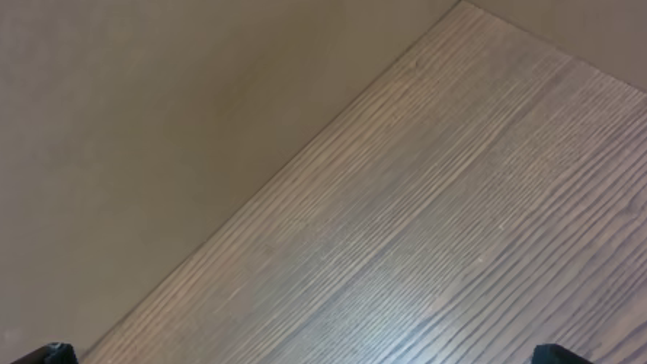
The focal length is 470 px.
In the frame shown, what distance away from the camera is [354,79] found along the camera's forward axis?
587mm

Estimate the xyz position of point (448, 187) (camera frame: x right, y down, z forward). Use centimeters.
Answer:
(13.8, 0.6, 53.5)

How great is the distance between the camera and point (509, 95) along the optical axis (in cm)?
56.1

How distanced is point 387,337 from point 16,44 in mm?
411

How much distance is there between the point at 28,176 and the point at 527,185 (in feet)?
1.57

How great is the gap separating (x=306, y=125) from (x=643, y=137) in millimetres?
357

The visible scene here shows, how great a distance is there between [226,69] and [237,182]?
15.8cm

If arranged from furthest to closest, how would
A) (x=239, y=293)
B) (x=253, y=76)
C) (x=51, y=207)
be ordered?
1. (x=239, y=293)
2. (x=253, y=76)
3. (x=51, y=207)

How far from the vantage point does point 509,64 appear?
0.58 m

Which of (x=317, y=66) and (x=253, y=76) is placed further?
(x=317, y=66)

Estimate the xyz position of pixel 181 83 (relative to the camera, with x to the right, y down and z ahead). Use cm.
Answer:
(-12.9, -8.8, 42.1)

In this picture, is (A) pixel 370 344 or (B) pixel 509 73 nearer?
(A) pixel 370 344

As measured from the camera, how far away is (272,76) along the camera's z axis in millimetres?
492

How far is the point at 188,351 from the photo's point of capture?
537mm

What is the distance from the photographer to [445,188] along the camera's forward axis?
0.54 metres

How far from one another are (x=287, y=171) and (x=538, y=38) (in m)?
0.34

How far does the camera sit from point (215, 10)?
40.0 centimetres

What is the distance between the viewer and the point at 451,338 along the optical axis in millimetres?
467

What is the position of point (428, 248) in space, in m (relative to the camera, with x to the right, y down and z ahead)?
(0.111, 0.071, 0.511)

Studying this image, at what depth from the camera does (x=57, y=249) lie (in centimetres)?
44.2

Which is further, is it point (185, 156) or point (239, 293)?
point (239, 293)

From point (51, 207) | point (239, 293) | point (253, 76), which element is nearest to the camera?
point (51, 207)

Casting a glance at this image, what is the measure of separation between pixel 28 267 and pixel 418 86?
477 mm
